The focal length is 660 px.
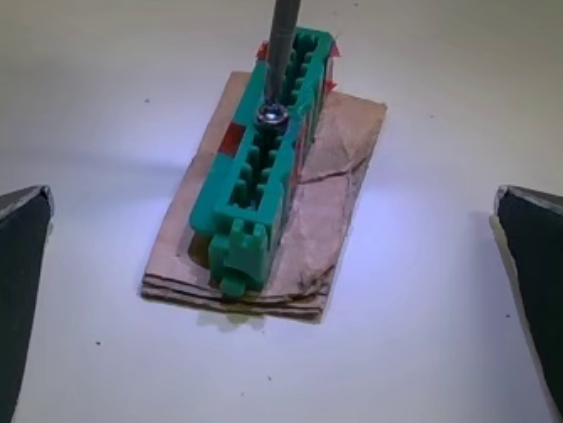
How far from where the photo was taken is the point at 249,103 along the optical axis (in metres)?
0.105

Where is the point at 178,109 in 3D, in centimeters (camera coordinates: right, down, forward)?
(-1.9, -1.9, 12.2)

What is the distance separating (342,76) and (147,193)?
0.156ft

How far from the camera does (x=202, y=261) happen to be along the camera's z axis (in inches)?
3.97

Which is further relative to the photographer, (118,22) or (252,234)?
(118,22)

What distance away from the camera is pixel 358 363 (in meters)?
0.095

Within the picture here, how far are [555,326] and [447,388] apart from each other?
17 mm

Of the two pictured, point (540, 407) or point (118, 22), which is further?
point (118, 22)

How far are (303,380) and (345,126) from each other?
4.7cm

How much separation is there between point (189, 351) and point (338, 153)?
43 millimetres

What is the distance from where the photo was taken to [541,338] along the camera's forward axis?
3.65 inches

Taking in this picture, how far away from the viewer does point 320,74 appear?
0.358ft

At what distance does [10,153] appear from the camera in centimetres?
11.2

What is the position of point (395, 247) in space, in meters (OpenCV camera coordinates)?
(0.018, 0.006, 0.108)

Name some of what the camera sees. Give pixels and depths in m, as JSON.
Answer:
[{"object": "small green-topped tan block", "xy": [266, 188], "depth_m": 0.092}]

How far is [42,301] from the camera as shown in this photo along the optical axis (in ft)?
0.316

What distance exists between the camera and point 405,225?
111 millimetres
